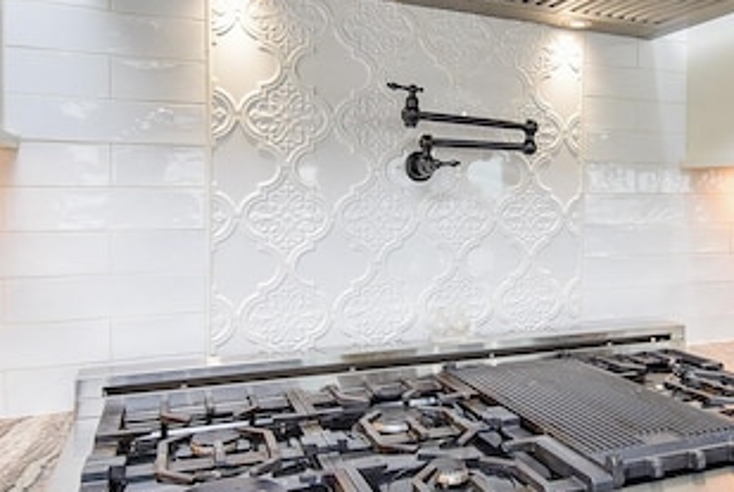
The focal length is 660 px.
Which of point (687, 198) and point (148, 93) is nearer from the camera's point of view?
point (148, 93)

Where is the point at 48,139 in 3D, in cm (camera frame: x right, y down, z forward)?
(-55, -19, 125)

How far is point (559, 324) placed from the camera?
61.5 inches

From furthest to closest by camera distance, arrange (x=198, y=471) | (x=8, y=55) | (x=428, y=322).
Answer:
(x=428, y=322), (x=8, y=55), (x=198, y=471)

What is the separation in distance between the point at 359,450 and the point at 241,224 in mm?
538

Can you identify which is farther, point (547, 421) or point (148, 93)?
point (148, 93)

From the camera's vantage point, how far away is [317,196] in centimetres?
137

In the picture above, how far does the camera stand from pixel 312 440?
98cm

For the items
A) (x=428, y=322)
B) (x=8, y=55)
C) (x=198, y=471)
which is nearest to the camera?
(x=198, y=471)

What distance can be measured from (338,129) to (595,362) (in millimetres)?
731

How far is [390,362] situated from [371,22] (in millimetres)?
703

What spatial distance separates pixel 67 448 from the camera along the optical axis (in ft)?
3.44

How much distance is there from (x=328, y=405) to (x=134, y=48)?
74cm

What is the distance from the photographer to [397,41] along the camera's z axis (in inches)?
55.2

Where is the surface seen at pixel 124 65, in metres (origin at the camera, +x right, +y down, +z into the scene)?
(-0.43, -0.33, 1.27)

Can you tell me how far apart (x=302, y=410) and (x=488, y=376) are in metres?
0.37

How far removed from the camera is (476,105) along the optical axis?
147 centimetres

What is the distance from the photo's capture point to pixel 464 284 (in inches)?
58.4

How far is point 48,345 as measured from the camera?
128 cm

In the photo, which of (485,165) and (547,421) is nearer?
(547,421)

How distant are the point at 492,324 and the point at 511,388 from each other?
1.10ft

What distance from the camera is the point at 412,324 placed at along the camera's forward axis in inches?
57.1

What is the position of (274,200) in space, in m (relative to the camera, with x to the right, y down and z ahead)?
(-0.17, -0.09, 1.35)
